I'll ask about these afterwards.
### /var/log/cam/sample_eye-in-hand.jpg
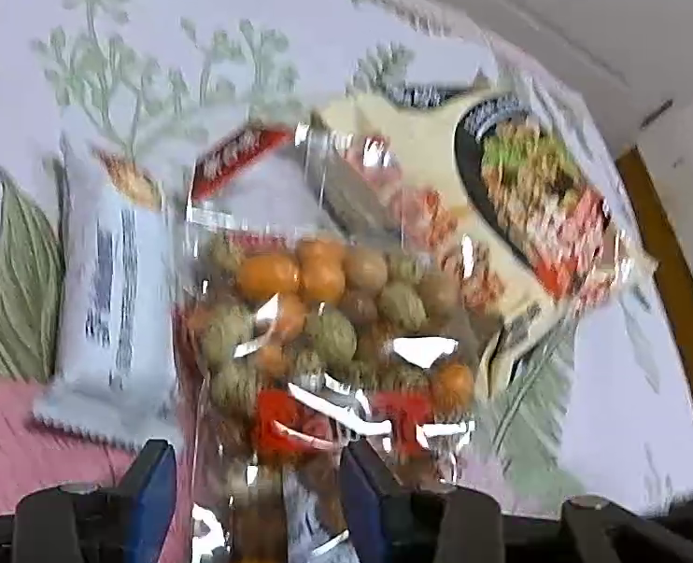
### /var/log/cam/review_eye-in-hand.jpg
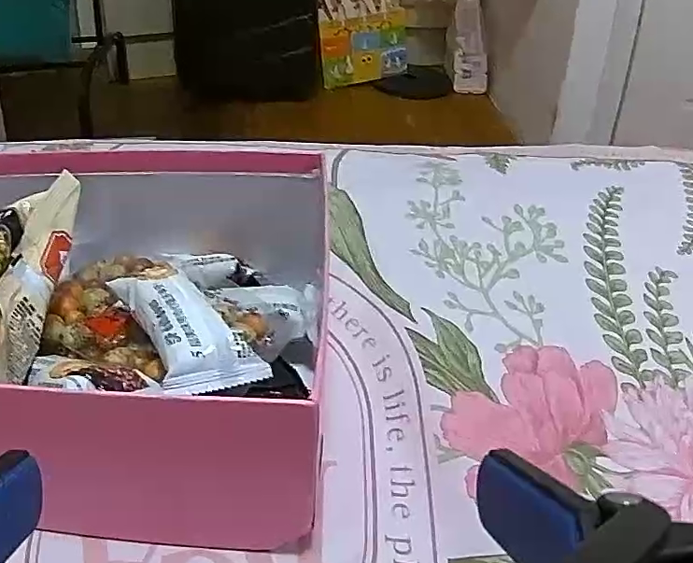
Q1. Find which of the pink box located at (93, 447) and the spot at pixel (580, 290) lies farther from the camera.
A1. The spot at pixel (580, 290).

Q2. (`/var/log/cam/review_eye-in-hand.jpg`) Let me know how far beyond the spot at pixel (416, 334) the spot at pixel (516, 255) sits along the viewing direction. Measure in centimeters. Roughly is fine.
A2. 8 centimeters.

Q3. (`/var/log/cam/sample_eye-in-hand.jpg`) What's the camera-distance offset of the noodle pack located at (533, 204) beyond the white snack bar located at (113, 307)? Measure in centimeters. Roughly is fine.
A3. 13 centimeters.

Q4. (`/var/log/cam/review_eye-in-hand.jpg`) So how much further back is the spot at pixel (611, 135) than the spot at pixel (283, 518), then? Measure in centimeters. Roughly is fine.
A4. 118 centimeters.

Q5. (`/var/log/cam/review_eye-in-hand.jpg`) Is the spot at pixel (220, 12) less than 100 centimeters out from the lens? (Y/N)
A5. N.

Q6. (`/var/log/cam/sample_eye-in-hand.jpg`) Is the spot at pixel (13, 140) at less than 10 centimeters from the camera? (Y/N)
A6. N.

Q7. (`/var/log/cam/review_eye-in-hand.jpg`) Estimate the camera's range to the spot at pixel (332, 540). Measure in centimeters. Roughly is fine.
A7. 33 centimeters.

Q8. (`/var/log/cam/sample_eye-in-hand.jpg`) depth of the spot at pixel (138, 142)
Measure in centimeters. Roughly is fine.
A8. 25 centimeters.

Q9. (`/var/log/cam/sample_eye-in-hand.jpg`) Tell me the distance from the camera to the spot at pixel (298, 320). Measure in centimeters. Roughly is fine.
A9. 20 centimeters.

